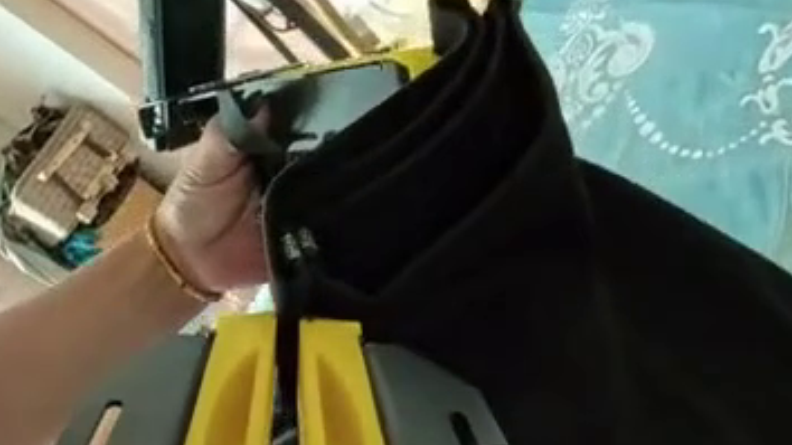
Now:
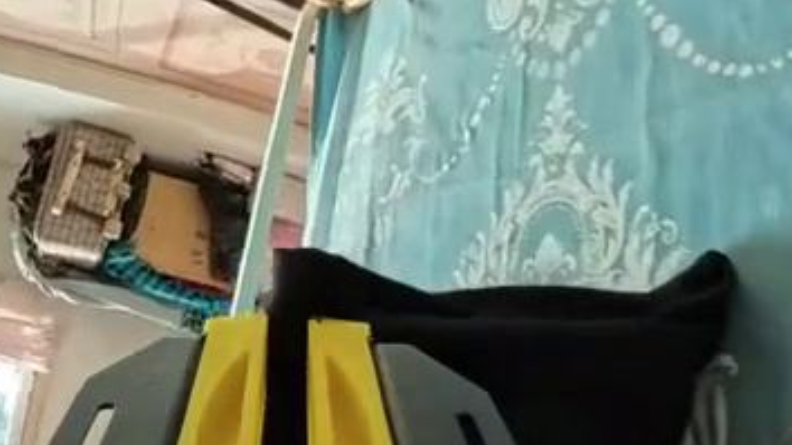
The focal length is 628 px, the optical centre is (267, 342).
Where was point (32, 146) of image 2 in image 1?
[40, 113]
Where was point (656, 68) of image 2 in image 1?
[629, 147]
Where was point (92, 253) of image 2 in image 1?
[59, 230]
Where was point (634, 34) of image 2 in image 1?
[619, 124]
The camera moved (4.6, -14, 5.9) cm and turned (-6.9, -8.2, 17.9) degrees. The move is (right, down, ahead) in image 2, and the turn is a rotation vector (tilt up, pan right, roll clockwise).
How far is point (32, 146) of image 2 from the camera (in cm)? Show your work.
Same point in image 1: (40, 113)
Lens distortion: too large to triangulate
Estimated depth ≈ 201.5 cm
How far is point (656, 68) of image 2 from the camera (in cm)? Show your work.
Same point in image 1: (629, 147)
Lens distortion: too large to triangulate
Estimated depth ≈ 34.7 cm
